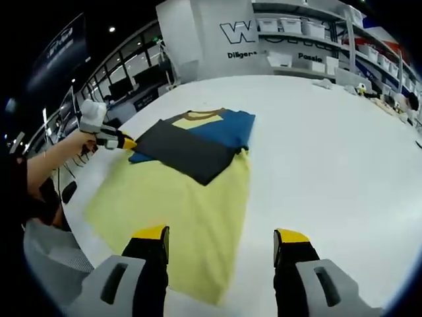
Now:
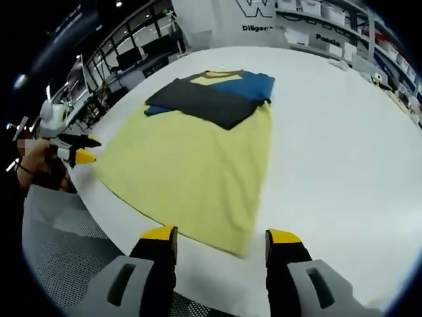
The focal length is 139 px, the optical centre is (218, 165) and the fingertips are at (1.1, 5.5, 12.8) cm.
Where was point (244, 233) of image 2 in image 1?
[221, 287]
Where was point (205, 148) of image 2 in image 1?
[182, 206]
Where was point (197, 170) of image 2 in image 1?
[175, 229]
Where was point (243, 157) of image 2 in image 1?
[218, 216]
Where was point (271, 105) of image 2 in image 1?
[249, 152]
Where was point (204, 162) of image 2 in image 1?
[181, 222]
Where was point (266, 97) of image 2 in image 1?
[244, 143]
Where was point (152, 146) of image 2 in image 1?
[135, 200]
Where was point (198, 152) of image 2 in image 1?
[176, 210]
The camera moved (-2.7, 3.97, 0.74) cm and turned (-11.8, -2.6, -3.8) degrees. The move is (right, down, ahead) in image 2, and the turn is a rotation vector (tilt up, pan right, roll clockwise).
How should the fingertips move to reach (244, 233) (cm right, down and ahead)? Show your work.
Same point in image 1: (221, 287)
Lens distortion: too large to triangulate
Depth by eye ≈ 12.4 cm
Right of the camera ≈ 2.6 cm
Down from the camera ≈ 6.7 cm
From the fingertips = (right, down, depth) − fingertips = (2.6, 6.7, 12.4) − (1.1, 5.5, 12.8) = (1.5, 1.2, -0.4) cm
Between the fingers? maybe
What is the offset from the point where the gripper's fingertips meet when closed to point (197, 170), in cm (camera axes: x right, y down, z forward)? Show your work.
Same point in image 1: (175, 229)
Lens distortion: too large to triangulate
Depth by eye ≈ 17.8 cm
Right of the camera = (x − centre x) × depth / focal length = (197 − 218) × 17.8 / 139 = -2.7 cm
Down from the camera = (y − centre y) × depth / focal length = (170 − 165) × 17.8 / 139 = 0.6 cm
From the fingertips = (right, down, depth) − fingertips = (-2.7, 0.6, 17.8) − (1.1, 5.5, 12.8) = (-3.8, -4.9, 5.0) cm
Between the fingers? no
